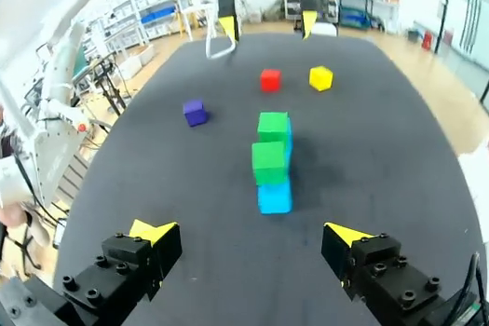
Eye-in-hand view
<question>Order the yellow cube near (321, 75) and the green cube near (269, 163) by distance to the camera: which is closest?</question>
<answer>Between the yellow cube near (321, 75) and the green cube near (269, 163), the lens is nearest to the green cube.</answer>
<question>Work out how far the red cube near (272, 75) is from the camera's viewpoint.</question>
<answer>The distance between the lens and the red cube near (272, 75) is 322 mm.</answer>
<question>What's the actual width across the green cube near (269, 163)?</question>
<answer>Side to side, the width of the green cube near (269, 163) is about 30 mm.</answer>
